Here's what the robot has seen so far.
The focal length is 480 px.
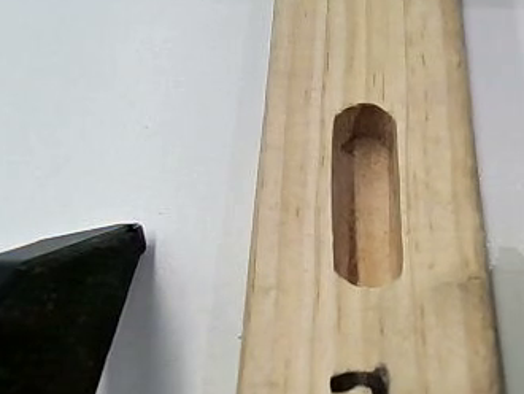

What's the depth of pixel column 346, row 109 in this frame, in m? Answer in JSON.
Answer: {"answer_m": 0.081}
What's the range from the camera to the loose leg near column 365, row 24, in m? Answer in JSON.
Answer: {"answer_m": 0.089}
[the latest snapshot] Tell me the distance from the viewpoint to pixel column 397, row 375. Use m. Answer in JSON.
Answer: {"answer_m": 0.065}
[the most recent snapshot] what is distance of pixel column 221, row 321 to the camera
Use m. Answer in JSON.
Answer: {"answer_m": 0.096}
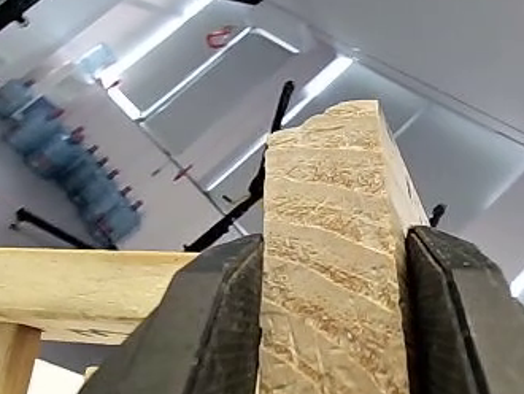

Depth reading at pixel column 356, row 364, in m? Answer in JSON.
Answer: {"answer_m": 0.076}
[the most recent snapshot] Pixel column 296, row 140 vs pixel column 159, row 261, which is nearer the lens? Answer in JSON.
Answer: {"answer": "pixel column 296, row 140"}
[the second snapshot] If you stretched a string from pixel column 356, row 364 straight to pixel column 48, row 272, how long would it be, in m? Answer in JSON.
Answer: {"answer_m": 0.107}
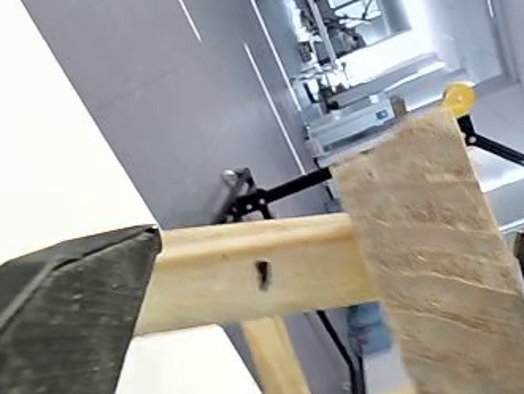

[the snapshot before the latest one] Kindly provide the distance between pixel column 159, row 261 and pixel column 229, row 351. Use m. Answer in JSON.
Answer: {"answer_m": 0.077}
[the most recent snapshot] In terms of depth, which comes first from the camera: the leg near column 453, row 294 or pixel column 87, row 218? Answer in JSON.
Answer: {"answer": "leg near column 453, row 294"}
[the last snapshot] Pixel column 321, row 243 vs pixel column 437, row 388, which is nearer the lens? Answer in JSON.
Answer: {"answer": "pixel column 437, row 388"}
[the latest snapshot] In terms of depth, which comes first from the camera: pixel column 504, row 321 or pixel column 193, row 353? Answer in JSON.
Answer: {"answer": "pixel column 504, row 321"}
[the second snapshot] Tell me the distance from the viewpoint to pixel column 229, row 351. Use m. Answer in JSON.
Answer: {"answer_m": 0.070}
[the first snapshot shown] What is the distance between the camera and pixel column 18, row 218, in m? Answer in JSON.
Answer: {"answer_m": 0.110}
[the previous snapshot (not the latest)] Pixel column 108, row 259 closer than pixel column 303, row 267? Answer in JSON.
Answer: {"answer": false}
